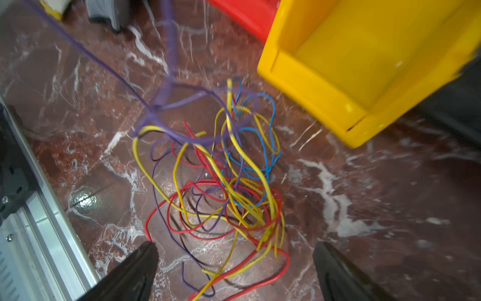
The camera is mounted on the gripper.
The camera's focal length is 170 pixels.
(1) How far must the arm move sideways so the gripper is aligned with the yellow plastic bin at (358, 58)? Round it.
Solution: Estimate: 13 centimetres right.
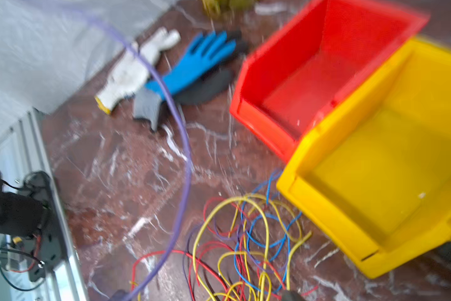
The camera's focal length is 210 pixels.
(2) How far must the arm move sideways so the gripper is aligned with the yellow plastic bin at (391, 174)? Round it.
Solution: Estimate: 21 centimetres right.
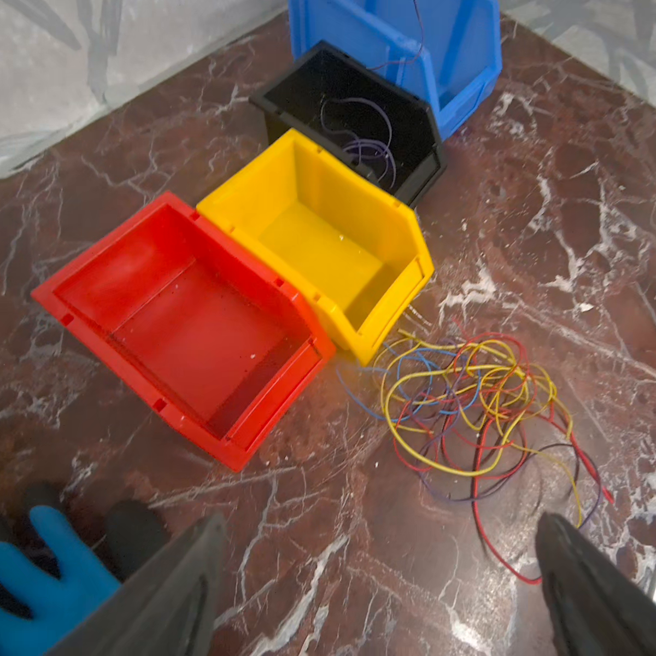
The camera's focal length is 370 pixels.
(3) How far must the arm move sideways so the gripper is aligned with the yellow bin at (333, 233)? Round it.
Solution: Estimate: 5 centimetres left.
